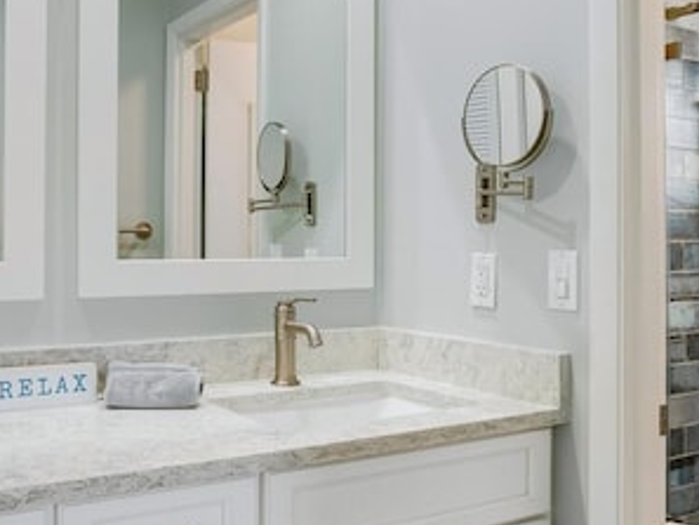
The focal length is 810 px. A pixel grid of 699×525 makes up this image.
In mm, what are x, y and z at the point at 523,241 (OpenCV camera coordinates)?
(368, -47, 1786)

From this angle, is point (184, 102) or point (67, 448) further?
point (184, 102)

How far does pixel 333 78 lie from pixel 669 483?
5.42 ft

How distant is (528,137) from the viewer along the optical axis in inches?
67.2

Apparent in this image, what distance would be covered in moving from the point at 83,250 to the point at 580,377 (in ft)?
3.49

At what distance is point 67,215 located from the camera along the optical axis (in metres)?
1.72

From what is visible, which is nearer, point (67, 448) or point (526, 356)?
point (67, 448)

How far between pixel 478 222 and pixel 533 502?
61 cm

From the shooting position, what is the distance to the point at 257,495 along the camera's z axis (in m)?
1.35

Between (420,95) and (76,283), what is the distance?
95cm

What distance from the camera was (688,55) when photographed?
2707mm

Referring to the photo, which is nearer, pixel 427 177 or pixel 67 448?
pixel 67 448

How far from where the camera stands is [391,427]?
1.53m

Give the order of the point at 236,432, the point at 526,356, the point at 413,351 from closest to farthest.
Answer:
the point at 236,432
the point at 526,356
the point at 413,351

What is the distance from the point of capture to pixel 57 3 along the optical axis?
1.69m

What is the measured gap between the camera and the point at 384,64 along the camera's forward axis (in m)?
2.16

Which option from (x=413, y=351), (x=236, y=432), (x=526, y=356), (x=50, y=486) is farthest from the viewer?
(x=413, y=351)

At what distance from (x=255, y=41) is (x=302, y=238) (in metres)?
0.50

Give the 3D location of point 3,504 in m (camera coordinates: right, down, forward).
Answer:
(-0.49, 0.34, 1.11)

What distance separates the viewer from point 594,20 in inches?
63.8

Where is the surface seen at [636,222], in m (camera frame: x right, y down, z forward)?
(0.53, -0.08, 1.59)

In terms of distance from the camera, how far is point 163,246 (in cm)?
184

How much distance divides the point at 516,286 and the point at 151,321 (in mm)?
819
